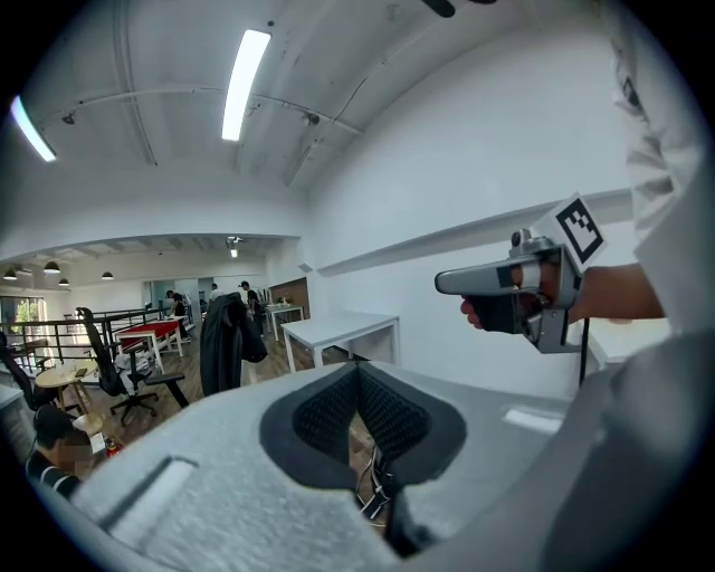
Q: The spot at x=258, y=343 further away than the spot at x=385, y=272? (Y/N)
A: N.
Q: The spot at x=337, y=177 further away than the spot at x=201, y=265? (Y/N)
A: N.
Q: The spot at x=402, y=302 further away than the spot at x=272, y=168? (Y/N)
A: N.
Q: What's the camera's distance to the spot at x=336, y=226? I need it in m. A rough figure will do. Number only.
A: 2.3
